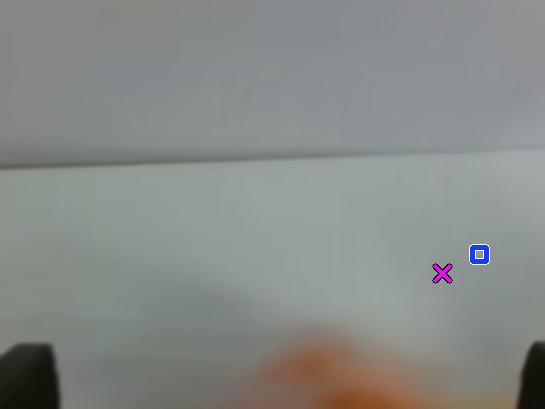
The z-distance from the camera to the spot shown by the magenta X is 438 mm.
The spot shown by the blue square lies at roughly 458 mm from the camera.
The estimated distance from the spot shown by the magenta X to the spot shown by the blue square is 34 mm.
